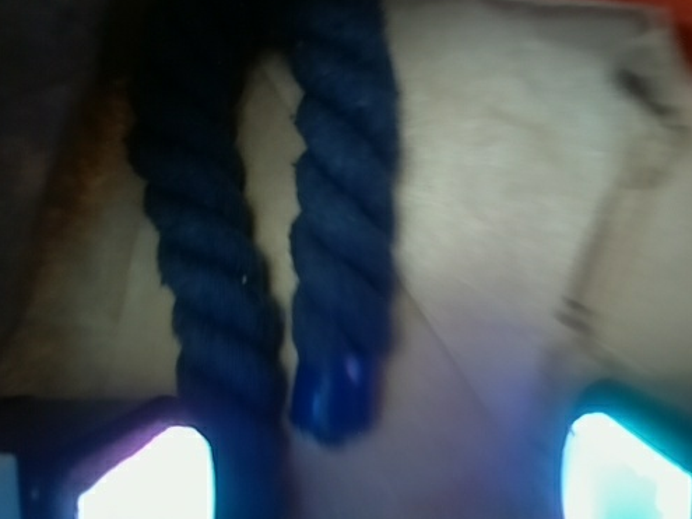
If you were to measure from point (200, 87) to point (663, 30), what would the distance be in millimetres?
89

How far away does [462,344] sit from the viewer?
82mm

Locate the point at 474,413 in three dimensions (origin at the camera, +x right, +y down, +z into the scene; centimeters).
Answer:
(2.3, 2.8, 8.1)

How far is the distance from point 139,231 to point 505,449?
0.09 meters

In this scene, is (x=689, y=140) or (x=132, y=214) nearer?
(x=689, y=140)

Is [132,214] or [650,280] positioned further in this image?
[132,214]

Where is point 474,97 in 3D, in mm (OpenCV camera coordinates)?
(24, -30, 84)

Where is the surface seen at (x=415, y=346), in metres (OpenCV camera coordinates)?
(0.013, 0.016, 0.085)

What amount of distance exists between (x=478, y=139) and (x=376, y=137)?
19mm

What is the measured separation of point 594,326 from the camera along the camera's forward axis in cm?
7.5

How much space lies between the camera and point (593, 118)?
3.06 inches

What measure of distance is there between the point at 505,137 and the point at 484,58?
0.052ft

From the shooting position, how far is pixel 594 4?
0.08 m

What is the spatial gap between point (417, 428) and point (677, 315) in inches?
1.92

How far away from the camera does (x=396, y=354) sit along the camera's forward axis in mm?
85

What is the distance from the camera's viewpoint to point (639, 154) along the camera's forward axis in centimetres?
7.6

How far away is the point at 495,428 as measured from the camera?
80mm

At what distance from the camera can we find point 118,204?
0.11m

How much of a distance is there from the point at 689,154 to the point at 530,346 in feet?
0.14

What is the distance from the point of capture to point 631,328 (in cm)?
7.4
